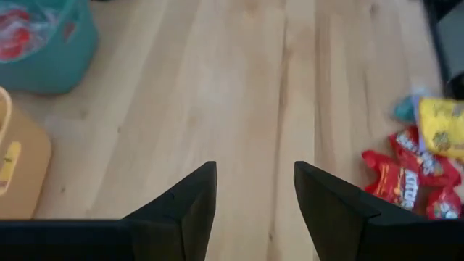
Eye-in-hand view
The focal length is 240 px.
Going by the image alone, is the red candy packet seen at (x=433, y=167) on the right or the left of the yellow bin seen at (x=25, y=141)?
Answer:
Right
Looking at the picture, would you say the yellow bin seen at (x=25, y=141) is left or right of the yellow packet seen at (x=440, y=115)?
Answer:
Left
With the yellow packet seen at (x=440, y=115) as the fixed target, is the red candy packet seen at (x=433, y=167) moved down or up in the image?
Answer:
Up
